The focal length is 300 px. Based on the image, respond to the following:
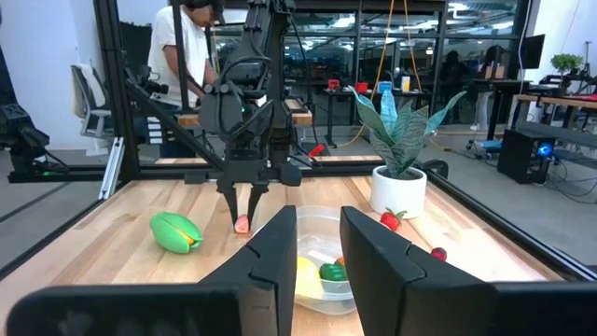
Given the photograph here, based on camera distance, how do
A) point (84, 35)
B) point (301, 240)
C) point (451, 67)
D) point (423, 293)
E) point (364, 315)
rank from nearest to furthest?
point (423, 293), point (364, 315), point (301, 240), point (84, 35), point (451, 67)

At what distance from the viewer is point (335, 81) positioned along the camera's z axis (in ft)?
13.47

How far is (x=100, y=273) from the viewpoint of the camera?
0.40 m

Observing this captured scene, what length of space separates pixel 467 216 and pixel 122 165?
0.75m

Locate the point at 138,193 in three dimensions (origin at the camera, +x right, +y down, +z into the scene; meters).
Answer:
(-0.341, 0.058, 0.652)

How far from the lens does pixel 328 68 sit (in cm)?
420.8

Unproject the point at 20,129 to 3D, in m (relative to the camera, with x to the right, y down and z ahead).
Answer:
(-0.629, -0.084, 0.683)

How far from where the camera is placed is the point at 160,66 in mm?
1886

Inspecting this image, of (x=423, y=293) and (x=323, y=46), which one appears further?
(x=323, y=46)

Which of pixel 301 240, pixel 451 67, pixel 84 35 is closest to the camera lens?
pixel 301 240

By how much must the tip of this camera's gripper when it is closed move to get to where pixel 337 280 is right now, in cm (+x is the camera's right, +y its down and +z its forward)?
(3.6, 11.3, 24.1)

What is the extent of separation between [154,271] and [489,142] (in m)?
4.05

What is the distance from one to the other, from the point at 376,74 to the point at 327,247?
4.14 meters

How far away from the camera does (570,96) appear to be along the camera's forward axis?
115.52 inches

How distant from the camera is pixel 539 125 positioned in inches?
123.88

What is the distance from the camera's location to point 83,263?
0.42m

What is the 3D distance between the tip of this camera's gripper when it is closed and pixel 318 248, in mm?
361

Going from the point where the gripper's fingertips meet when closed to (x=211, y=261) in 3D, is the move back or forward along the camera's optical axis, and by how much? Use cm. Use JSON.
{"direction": "forward", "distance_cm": 31.6}

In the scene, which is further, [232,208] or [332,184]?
[332,184]

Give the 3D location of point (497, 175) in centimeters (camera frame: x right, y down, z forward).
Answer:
(209.1, 8.9, 314.3)

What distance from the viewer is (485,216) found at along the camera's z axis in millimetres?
539

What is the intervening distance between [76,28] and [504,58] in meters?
4.88

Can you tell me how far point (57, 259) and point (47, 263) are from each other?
0.48 inches

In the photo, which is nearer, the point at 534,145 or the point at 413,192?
the point at 413,192

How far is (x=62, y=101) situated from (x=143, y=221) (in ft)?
12.29

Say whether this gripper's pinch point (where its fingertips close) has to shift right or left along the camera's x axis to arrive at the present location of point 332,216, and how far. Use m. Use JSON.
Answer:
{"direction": "right", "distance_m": 0.044}

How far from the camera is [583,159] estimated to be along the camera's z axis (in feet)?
8.99
